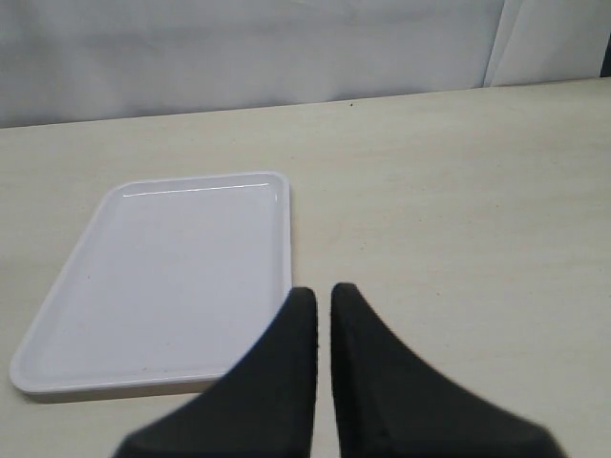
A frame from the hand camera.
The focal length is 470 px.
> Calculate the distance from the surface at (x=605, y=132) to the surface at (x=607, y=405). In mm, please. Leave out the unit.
423
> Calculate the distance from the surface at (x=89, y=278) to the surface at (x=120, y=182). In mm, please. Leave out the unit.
172
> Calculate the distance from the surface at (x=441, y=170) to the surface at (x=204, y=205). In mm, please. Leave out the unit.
271
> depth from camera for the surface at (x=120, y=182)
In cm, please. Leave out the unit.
56.4
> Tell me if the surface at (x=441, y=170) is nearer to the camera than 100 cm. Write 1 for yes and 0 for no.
1
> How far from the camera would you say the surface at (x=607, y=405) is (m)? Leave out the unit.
0.293
